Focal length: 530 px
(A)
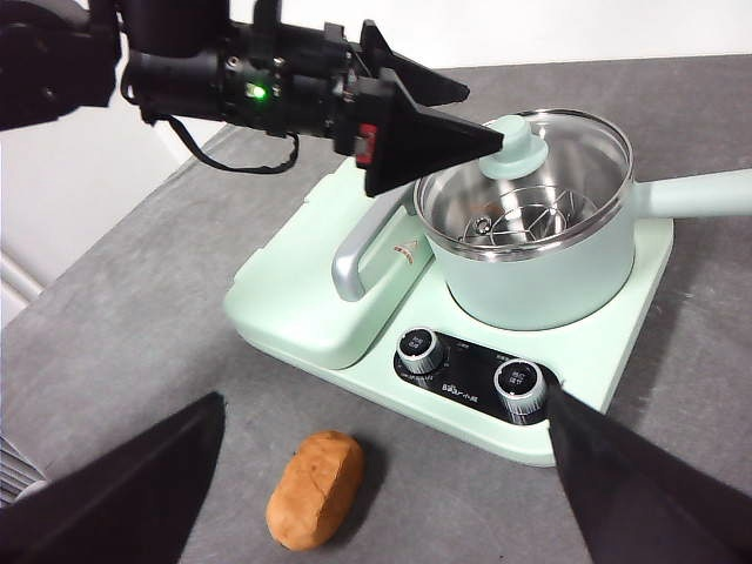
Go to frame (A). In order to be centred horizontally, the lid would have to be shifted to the left.
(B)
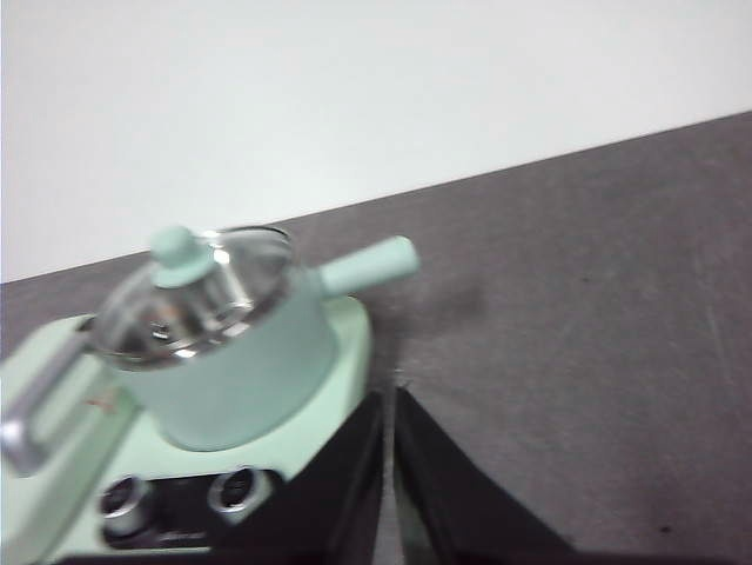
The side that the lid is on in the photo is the left.
